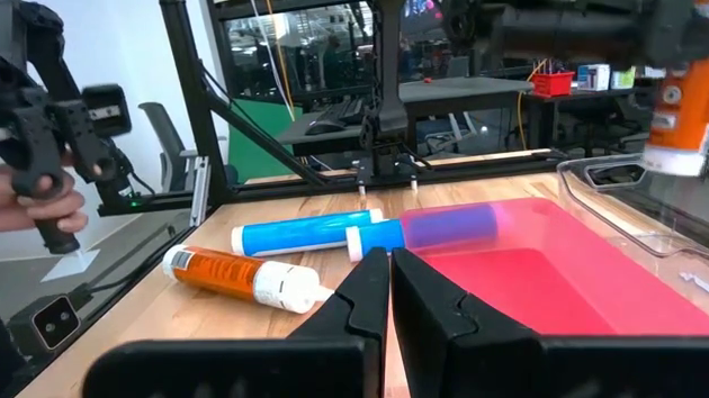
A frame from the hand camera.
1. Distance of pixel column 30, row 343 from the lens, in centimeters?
37 centimeters
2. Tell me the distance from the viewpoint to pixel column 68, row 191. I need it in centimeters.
33 centimeters
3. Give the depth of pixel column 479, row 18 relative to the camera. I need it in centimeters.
39 centimeters
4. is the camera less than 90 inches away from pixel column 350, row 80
nope
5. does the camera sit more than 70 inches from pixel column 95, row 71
yep
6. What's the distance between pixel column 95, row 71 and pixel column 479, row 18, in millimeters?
3197 millimeters
